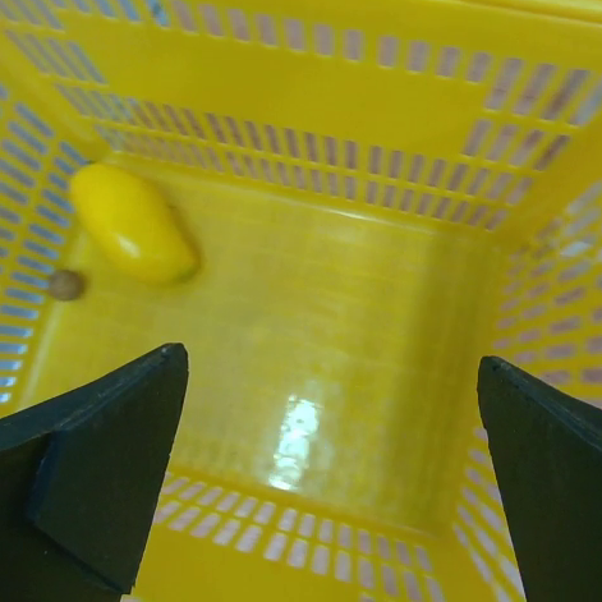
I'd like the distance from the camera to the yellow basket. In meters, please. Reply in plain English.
It's about 0.254 meters away.
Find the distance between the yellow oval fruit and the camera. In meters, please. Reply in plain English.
Around 0.397 meters.
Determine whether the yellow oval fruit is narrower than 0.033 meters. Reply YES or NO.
NO
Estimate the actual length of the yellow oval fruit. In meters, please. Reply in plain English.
It measures roughly 0.118 meters.
